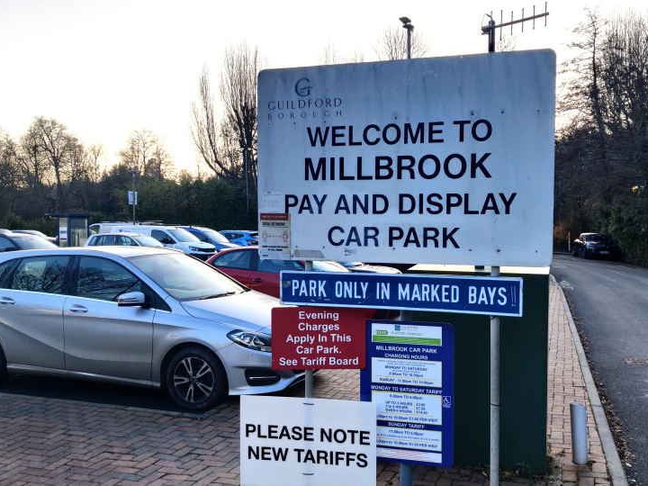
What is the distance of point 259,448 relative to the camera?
3683 mm

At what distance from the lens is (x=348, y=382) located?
6.96 meters

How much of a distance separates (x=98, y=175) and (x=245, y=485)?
59.6 metres

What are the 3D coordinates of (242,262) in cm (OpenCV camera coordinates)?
(-144, 34, 1103)

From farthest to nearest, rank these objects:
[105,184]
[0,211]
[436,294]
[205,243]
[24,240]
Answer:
[105,184] > [0,211] > [205,243] > [24,240] > [436,294]

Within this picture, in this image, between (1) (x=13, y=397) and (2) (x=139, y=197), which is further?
(2) (x=139, y=197)

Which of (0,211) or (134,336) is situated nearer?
(134,336)

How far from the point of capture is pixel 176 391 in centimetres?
604

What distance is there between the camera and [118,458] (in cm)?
488

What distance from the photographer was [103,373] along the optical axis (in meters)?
6.36

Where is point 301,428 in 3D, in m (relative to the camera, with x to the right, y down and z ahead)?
(-0.13, 1.08, 3.61)

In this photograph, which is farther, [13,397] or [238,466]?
[13,397]

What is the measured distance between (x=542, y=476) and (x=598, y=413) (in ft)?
6.38

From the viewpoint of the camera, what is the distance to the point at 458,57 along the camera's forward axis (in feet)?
11.2

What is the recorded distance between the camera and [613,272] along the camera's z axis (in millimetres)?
25812

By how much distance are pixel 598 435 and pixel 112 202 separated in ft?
199

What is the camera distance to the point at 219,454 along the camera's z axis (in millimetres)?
4910

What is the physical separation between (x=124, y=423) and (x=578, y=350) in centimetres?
646

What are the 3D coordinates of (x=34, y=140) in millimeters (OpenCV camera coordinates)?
(-23937, -8453, 51661)

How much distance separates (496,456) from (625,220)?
31.7 m

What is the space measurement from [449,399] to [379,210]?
115cm

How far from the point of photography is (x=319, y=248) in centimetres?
368

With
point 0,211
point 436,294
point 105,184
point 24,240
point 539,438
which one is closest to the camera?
point 436,294
